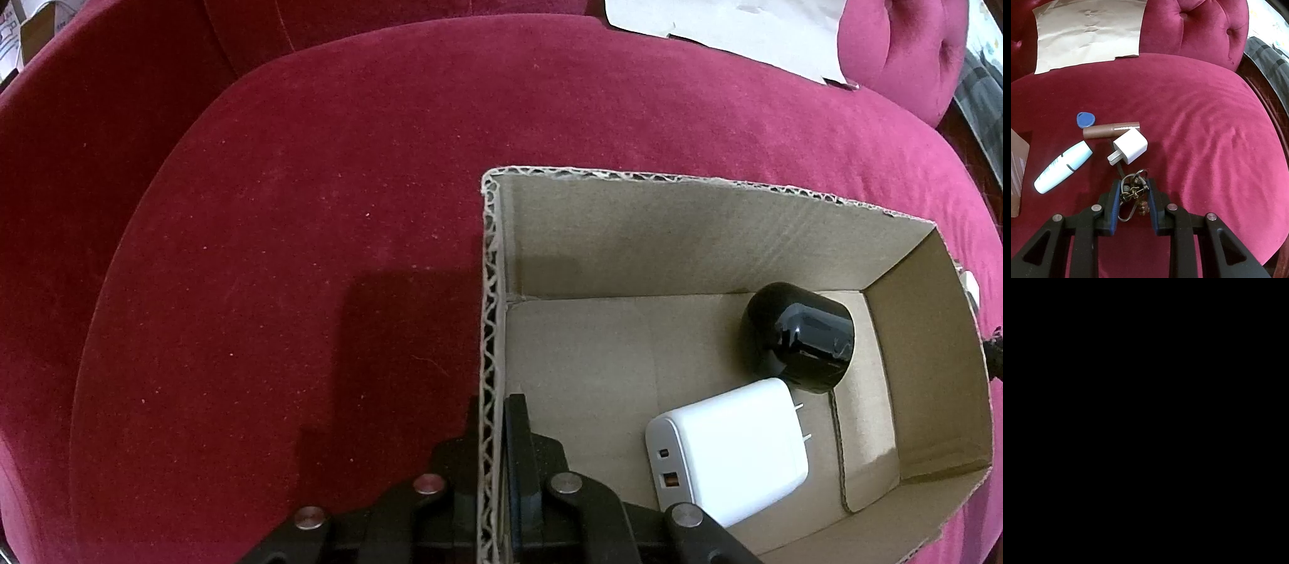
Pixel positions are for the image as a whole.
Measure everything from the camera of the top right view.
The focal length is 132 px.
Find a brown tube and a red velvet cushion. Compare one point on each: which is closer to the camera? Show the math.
Brown tube: at (1112, 130), depth ~ 16.5 cm
Red velvet cushion: at (1200, 128), depth ~ 18.7 cm
Comparison: 16.5 < 18.7
Closer: brown tube
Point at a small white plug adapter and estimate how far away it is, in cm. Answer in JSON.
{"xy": [1131, 146], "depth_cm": 14.2}
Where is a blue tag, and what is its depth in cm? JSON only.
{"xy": [1085, 120], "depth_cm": 18.1}
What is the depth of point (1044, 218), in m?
0.12
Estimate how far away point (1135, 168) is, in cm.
15.8
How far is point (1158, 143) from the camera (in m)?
0.17
